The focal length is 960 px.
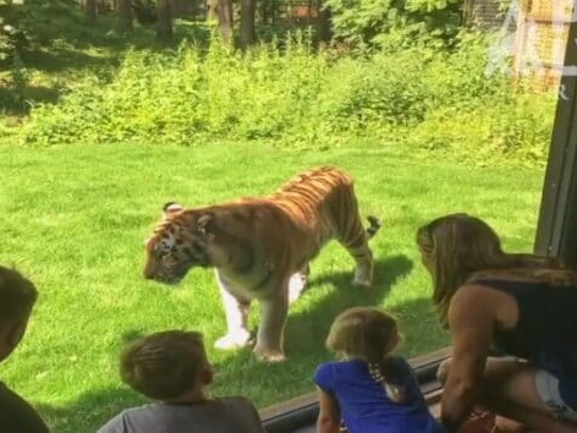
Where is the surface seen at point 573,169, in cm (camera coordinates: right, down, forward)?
(99, -16, 329)

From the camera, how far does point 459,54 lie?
10.4 feet

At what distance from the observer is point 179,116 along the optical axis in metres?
2.65

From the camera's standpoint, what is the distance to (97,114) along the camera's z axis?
2.50 m

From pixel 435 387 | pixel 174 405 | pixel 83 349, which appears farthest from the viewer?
pixel 435 387

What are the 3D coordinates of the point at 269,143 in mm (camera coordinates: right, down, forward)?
(-57, -219, 2893)

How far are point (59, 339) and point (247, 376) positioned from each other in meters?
0.56

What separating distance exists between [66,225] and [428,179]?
129 cm

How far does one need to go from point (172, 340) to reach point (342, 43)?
1312mm

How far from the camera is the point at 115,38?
2.43m

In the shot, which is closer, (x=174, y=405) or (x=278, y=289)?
(x=174, y=405)

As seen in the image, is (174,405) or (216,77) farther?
(216,77)

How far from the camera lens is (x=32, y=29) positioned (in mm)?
2272

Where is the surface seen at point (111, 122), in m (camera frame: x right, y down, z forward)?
(-0.46, -0.25, 2.54)

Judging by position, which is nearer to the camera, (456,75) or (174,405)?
(174,405)

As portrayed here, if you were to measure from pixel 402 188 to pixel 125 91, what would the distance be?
1.07 metres

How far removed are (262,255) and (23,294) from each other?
40.5 inches

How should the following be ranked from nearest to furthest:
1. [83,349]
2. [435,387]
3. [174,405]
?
[174,405] < [83,349] < [435,387]

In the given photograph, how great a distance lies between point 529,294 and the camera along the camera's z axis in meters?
2.27

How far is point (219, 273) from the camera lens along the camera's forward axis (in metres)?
2.60

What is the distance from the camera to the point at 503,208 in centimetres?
334

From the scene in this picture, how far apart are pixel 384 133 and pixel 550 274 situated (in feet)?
3.15

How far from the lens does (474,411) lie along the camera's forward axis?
8.78 feet
